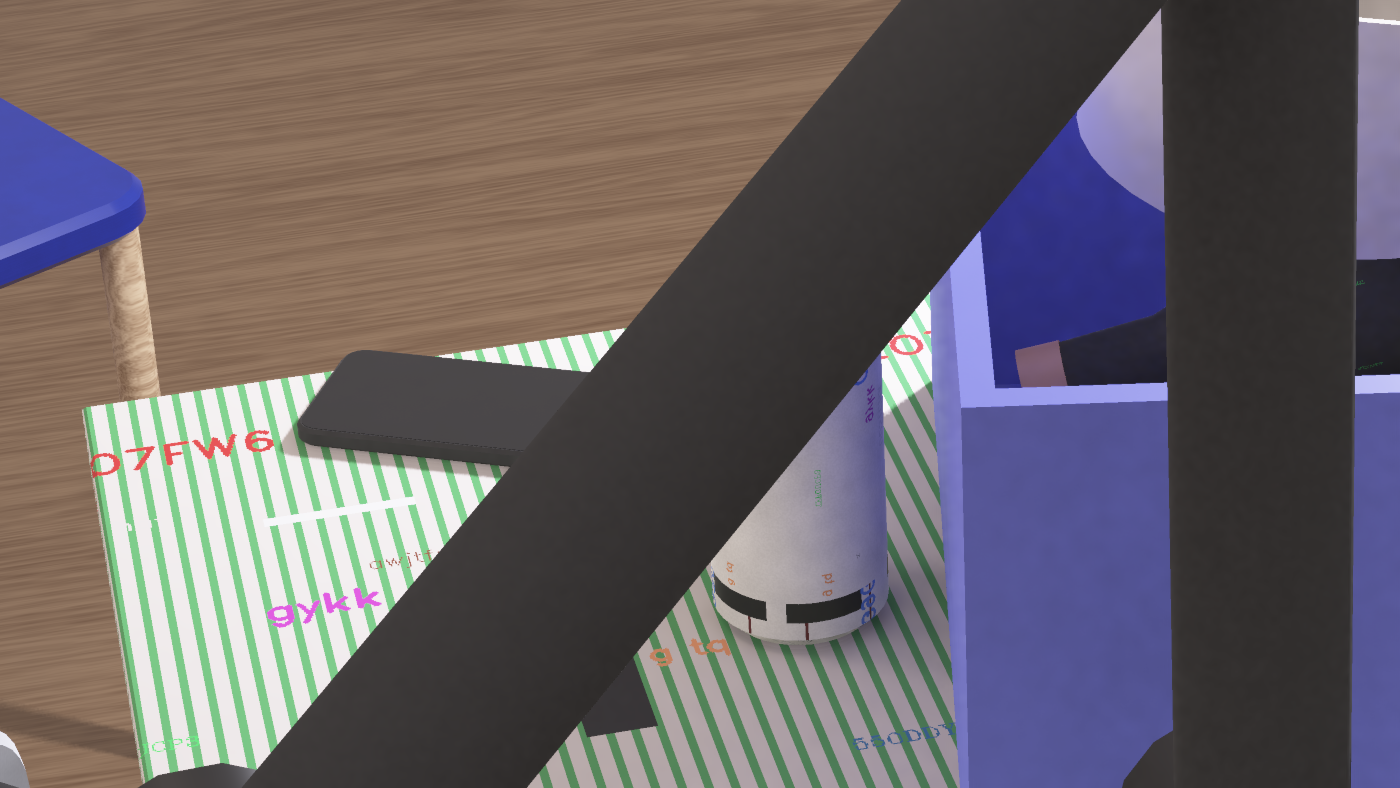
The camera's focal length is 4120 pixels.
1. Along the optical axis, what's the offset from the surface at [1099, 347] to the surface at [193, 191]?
2.20 meters
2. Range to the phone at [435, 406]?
1.71 meters
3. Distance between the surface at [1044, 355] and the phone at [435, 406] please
0.28 meters
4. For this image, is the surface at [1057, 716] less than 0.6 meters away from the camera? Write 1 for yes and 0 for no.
0
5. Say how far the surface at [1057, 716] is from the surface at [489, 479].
0.41 meters
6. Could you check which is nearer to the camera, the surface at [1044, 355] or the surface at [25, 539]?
the surface at [1044, 355]
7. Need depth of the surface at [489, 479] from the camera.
1.67 meters
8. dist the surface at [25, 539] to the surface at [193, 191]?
0.60 meters
